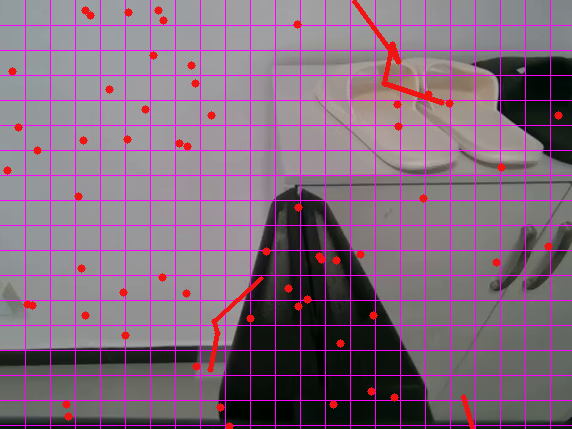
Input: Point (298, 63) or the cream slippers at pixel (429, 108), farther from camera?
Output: point (298, 63)
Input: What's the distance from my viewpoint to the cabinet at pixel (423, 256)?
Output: 0.441 m
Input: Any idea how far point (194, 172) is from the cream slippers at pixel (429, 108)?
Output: 0.417 m
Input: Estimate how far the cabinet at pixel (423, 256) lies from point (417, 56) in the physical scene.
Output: 0.356 m
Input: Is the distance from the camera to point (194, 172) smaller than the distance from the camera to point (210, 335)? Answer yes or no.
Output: yes
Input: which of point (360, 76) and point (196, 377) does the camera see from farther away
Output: point (196, 377)
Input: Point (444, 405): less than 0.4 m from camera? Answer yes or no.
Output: no
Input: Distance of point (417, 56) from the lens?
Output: 0.625 m
